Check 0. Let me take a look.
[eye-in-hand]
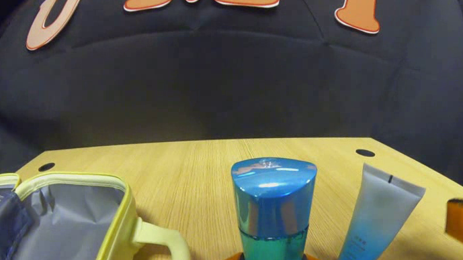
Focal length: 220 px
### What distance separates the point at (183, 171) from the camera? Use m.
0.404m.

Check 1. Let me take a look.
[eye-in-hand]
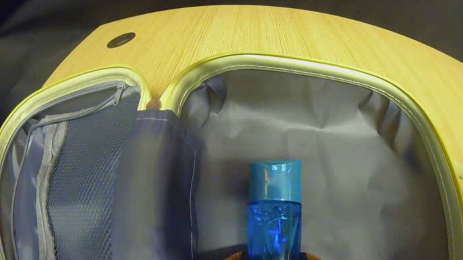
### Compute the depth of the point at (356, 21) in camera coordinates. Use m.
0.395m.

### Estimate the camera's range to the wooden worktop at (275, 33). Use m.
0.335m.

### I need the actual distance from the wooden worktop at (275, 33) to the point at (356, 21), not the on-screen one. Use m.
0.248m.

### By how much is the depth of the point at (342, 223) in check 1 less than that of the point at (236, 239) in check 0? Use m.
0.076m.

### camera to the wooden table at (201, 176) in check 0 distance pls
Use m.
0.384m.

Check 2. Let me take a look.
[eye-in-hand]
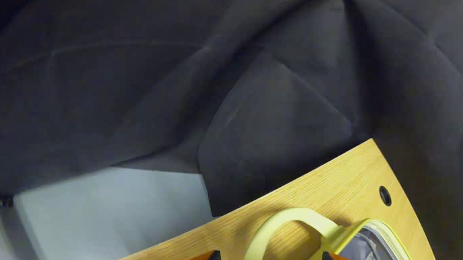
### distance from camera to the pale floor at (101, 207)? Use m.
0.835m.

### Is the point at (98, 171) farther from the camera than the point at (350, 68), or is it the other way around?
The point at (98, 171).

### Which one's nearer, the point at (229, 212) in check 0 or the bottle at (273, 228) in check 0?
The bottle at (273, 228) in check 0.

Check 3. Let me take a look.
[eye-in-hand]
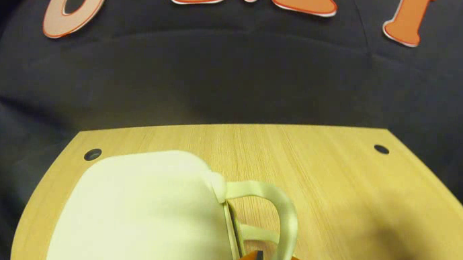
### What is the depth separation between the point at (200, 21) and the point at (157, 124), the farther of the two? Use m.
0.174m.

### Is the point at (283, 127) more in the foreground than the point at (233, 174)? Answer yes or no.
No.

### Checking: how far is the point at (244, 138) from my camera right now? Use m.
0.581m.

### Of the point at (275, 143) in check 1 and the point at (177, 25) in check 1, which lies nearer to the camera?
The point at (275, 143) in check 1.

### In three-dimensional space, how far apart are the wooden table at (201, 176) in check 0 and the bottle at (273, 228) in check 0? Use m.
0.313m.

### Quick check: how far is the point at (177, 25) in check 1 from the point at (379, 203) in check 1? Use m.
0.446m.

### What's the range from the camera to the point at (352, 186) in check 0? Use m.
0.330m.

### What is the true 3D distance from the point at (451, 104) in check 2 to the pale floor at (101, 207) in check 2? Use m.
1.344m.

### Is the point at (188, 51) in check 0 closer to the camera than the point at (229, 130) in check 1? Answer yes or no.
No.

